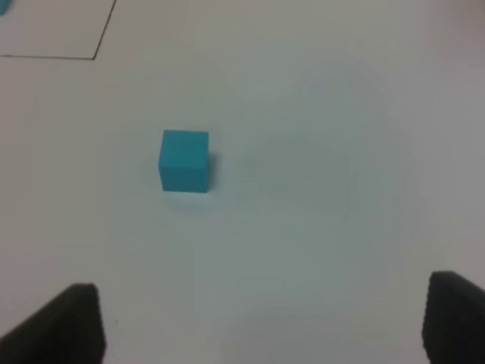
The cyan-blue block at (x=184, y=152), left of the hand or right of it?
=> left
Does the TCP fall short of the cyan-blue block at (x=184, y=152) after 15 inches along its heading?
=> No.
